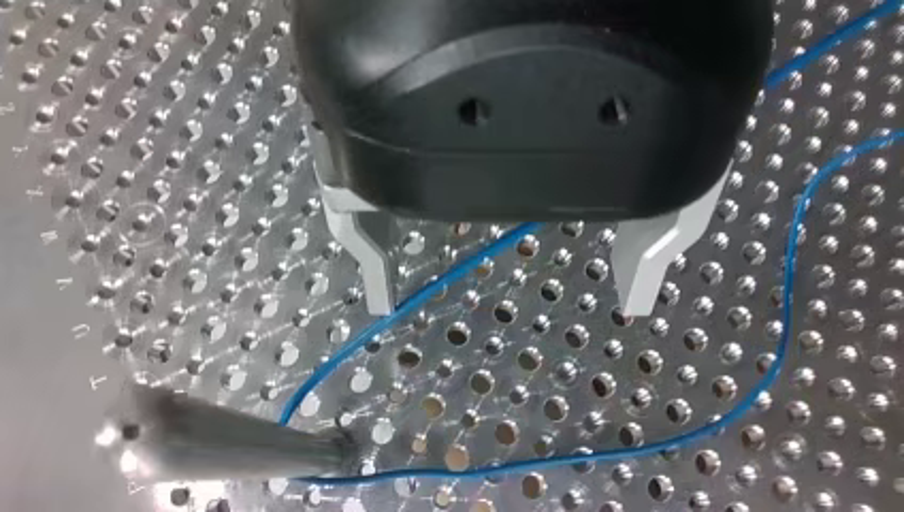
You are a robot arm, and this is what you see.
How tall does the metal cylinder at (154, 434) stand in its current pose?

15.6 centimetres

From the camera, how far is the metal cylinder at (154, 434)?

7.9 centimetres

